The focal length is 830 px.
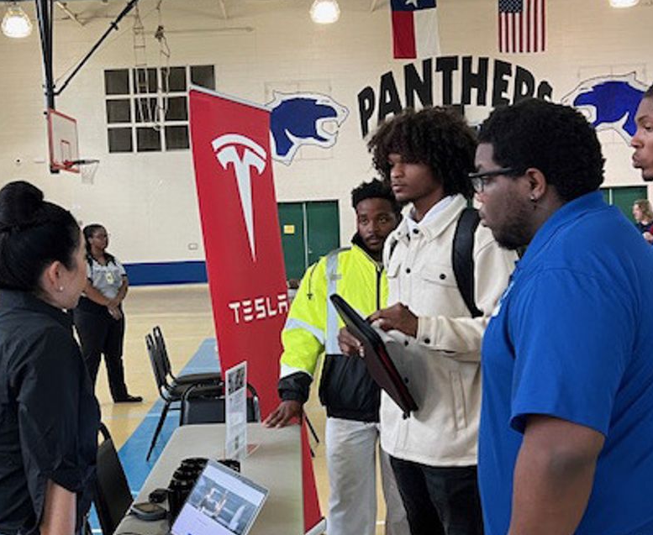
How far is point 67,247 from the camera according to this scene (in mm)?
1711

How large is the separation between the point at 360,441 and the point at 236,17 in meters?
17.0

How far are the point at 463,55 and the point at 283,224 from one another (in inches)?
214

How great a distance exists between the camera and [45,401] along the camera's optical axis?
5.02 ft

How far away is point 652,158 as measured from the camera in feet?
7.12

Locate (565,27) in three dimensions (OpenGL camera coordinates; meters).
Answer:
(5.18, 5.23, -18.63)

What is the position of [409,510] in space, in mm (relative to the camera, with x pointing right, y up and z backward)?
(234, -687, -2367)

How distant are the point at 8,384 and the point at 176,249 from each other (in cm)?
1780

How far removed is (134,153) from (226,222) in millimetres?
16124

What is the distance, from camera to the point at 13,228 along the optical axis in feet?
5.47

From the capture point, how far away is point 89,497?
179 centimetres

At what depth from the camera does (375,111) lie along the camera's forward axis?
61.2 feet

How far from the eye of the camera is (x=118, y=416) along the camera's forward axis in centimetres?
651

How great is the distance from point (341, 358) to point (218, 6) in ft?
55.3

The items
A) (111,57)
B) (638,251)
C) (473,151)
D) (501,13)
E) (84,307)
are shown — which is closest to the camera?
(638,251)

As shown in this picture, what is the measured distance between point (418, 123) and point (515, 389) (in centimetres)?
124

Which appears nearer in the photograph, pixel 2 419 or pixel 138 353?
pixel 2 419

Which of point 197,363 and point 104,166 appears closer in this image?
point 197,363

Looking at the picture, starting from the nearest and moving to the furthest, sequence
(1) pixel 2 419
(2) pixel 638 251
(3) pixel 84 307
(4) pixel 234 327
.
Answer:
(2) pixel 638 251, (1) pixel 2 419, (4) pixel 234 327, (3) pixel 84 307

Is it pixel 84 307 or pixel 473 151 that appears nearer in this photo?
pixel 473 151

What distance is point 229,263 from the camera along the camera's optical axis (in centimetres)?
332

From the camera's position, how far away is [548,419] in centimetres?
114

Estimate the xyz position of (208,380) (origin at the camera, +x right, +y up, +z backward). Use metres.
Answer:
(-0.75, -0.72, -5.26)
